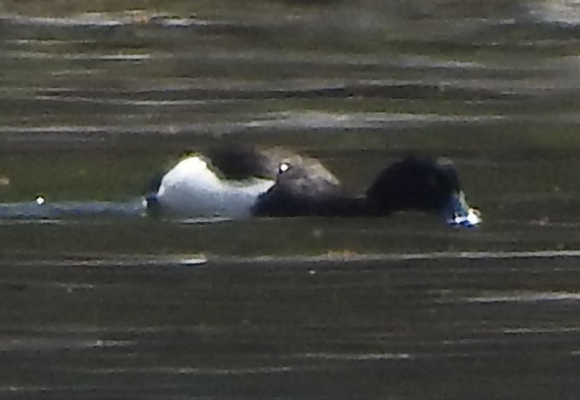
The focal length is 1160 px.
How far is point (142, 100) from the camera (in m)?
1.325
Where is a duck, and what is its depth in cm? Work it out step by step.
Position in the image: (301, 187)
Endpoints: (152, 182), (464, 195)
Span in pixels = √((464 - 152)² + (195 - 182)²) = 312 px
True span ≈ 36.0 cm
Depth = focal length × true span / span in pixels = 1160 × 36.0 / 312 = 133.8 cm
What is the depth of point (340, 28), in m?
1.315
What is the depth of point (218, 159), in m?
1.331
